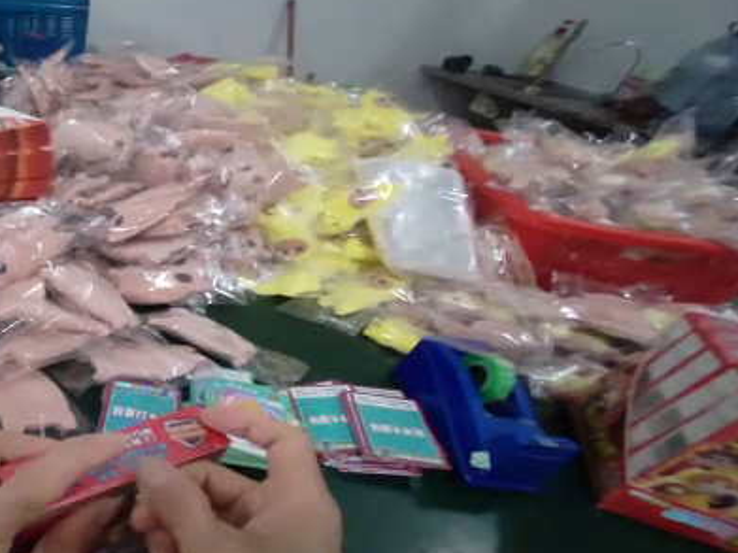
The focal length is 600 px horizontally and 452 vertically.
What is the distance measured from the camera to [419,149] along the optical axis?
3.086ft

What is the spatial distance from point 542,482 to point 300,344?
0.789ft

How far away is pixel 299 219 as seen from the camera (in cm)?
72.4

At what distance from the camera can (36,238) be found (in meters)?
0.470

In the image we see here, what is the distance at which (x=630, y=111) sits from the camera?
2.351 meters

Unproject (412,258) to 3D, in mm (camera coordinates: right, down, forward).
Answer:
(40, -26, 732)

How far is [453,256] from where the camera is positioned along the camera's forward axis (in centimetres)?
73.9

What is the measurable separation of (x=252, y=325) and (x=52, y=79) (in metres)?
0.659

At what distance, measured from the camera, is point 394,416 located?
53.6 cm

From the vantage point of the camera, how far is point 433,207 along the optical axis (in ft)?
2.561

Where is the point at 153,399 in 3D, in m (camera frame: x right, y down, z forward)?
(-0.147, 0.122, 0.423)

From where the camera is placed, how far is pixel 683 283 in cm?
93.1

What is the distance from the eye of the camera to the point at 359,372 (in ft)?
2.116

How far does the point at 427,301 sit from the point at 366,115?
465 millimetres

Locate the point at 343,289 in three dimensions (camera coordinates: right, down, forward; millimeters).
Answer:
(-29, 19, 719)

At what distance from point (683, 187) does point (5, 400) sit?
0.855 meters
